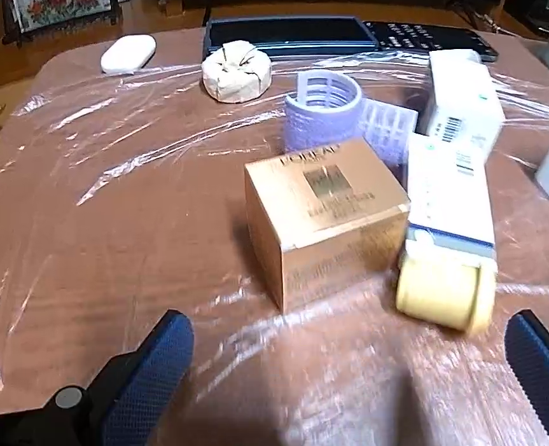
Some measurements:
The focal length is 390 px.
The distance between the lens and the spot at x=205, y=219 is 0.22 metres.
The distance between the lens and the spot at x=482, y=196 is 0.20 metres.
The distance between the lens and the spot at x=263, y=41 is 0.32 metres.
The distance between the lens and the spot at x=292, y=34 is 0.33 metres.
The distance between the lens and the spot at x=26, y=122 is 0.29 metres.
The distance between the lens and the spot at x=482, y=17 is 1.20 metres.
